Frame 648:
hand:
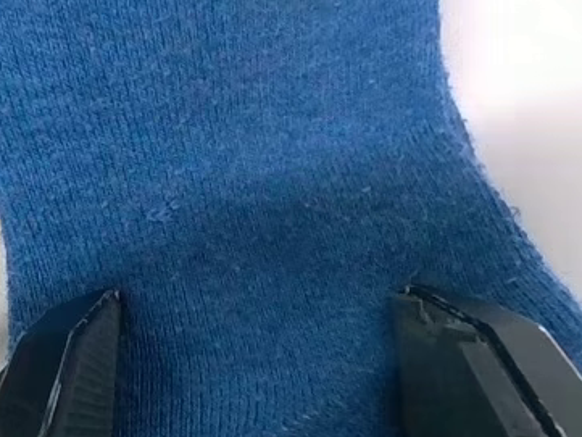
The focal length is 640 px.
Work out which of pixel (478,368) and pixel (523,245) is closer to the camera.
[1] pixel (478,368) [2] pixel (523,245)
1
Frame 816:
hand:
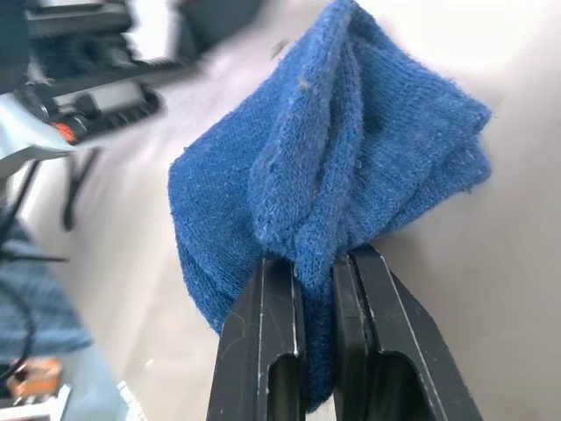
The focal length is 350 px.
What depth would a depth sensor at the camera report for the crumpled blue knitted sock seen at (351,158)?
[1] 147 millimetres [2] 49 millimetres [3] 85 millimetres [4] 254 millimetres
3
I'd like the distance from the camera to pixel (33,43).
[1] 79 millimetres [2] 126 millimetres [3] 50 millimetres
2
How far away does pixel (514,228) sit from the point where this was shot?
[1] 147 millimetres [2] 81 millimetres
2
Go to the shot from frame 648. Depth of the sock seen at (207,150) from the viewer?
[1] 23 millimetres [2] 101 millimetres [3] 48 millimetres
2
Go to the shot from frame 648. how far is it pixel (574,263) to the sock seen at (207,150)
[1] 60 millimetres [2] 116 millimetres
1
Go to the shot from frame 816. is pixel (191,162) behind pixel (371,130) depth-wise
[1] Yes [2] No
1
